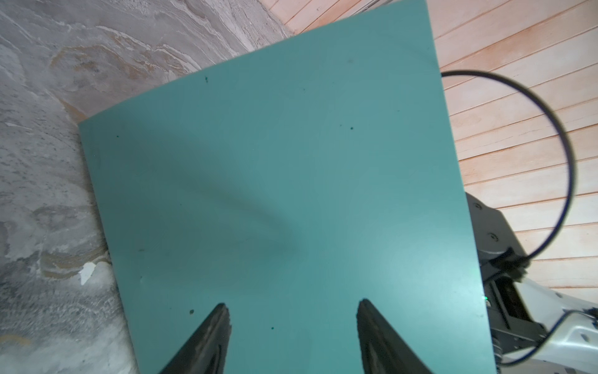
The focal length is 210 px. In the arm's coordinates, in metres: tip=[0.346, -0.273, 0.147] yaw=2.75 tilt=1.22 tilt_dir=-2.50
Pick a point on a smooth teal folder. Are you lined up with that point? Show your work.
Smooth teal folder: at (275, 173)
Going straight down, the gripper lands at: (187, 312)
Error right in the picture ≈ -0.006 m, after correcting for the viewing angle (in raw pixels, the point is right of the landing spot)
Error up in the picture ≈ 0.068 m
Picture right, in the arm's axes = (cos(yaw), sin(yaw)) = (cos(2.75), sin(2.75)) = (-0.924, 0.382)
Picture up, in the arm's axes = (-sin(yaw), cos(yaw)) = (-0.382, -0.924)
Move = error right * picture right + error up * picture up = -0.006 * (-0.924, 0.382) + 0.068 * (-0.382, -0.924) = (-0.020, -0.065) m
Target = tip + move = (0.346, -0.273) + (-0.020, -0.065) = (0.326, -0.338) m
Length of the move = sqrt((-0.020)^2 + (-0.065)^2) = 0.068 m
Lined up (within 0.02 m)? 0.068 >= 0.02, so no
